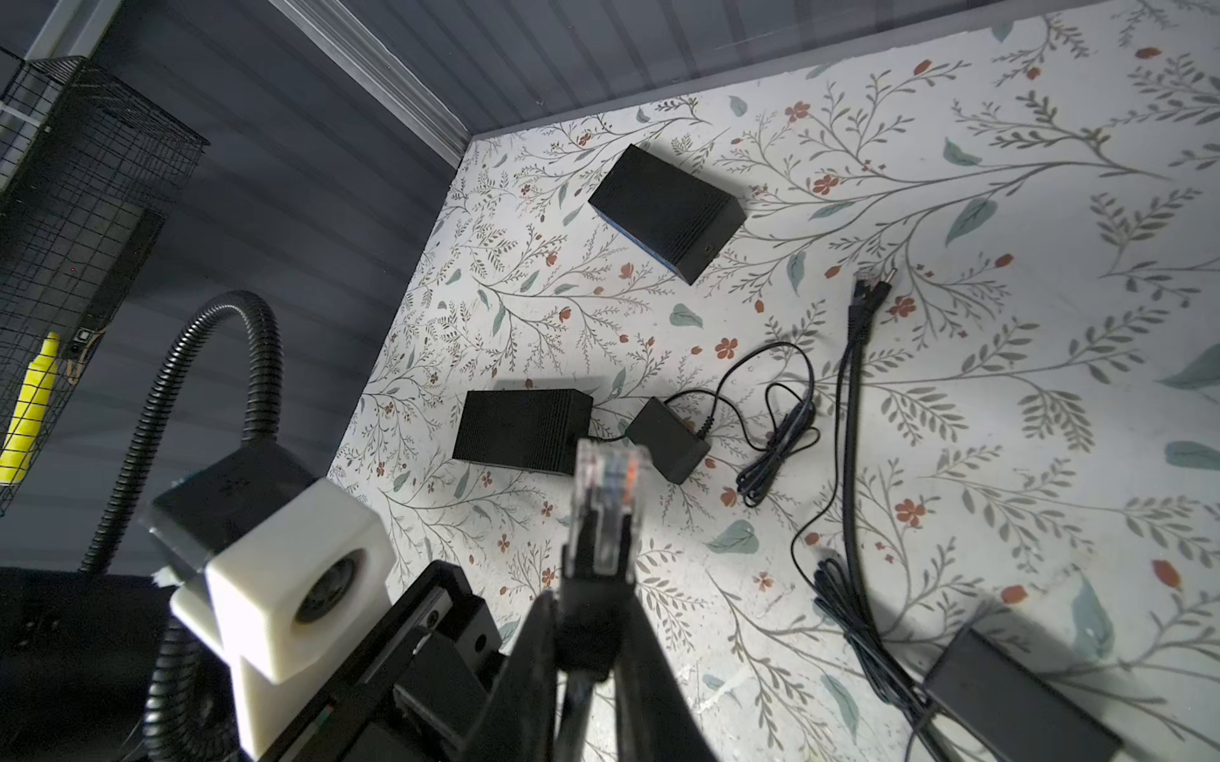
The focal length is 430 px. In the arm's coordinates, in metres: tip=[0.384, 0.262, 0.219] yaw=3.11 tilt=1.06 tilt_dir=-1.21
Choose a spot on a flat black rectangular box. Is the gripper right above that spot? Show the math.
Flat black rectangular box: pixel (664, 207)
Spot straight below the gripper: (784, 605)
Gap right in the image ≈ -0.031 m
Gap up in the image ≈ 0.281 m
Image right, in the arm's axes = (cos(yaw), sin(yaw)) = (cos(3.11), sin(3.11)) = (-1.000, 0.032)
Image up, in the arm's axes = (-sin(yaw), cos(yaw)) = (-0.032, -1.000)
Move = gap right × image right + gap up × image up = -0.031 × (-1.000, 0.032) + 0.281 × (-0.032, -1.000) = (0.022, -0.282) m
Goal = tip + move = (0.384, 0.262) + (0.022, -0.282) = (0.406, -0.020) m
Distance to move = √(0.022² + (-0.282)²) = 0.283 m
Lined up (within 0.02 m)? 0.283 ≥ 0.02, so no
